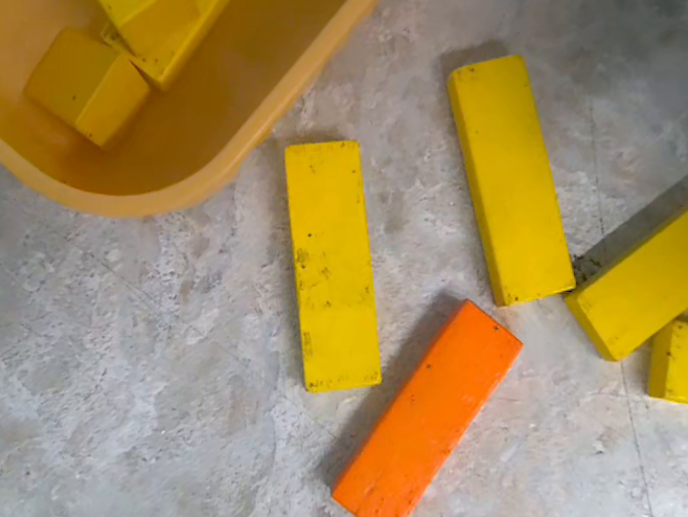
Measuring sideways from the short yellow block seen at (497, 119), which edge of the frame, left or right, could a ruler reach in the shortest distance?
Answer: right
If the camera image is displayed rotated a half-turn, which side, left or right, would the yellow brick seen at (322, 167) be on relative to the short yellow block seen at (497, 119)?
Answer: right
